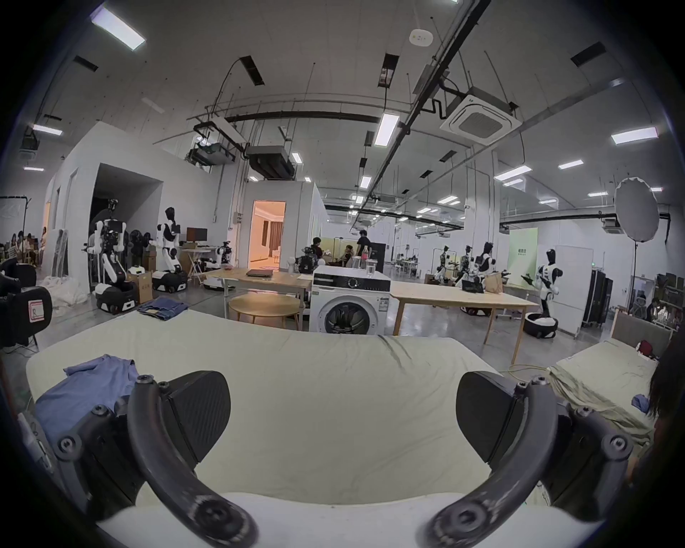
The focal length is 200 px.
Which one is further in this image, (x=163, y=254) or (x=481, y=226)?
(x=481, y=226)

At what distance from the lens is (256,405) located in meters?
0.472

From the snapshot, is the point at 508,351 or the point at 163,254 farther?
the point at 163,254

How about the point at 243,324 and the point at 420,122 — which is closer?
the point at 243,324

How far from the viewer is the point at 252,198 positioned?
232.68 inches

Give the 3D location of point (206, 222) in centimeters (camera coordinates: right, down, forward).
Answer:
(-403.3, -154.4, 501.3)

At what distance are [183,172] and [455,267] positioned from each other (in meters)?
8.421

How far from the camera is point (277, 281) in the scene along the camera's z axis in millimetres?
1558

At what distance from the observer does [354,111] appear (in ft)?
14.570

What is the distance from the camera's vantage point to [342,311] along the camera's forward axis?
151.6cm

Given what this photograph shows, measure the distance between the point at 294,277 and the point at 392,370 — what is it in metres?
1.233

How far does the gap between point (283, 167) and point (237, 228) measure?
2.419 meters

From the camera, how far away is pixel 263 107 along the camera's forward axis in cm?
429.3

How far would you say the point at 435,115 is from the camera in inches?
163.85

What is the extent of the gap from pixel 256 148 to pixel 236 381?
560.2 cm

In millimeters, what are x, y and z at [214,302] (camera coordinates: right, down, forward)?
(-2051, 445, 2821)

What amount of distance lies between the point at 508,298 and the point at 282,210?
6398mm

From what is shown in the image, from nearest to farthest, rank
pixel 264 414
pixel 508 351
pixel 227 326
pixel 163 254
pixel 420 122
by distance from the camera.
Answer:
pixel 264 414
pixel 227 326
pixel 508 351
pixel 163 254
pixel 420 122

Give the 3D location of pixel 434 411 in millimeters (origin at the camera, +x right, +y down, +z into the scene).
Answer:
(285, 428, 497)

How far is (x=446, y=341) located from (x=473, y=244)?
19.128 feet

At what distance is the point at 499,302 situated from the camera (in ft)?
4.966

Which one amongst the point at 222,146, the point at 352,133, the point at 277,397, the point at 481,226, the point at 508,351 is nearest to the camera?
the point at 277,397

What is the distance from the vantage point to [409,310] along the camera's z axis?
13.276ft
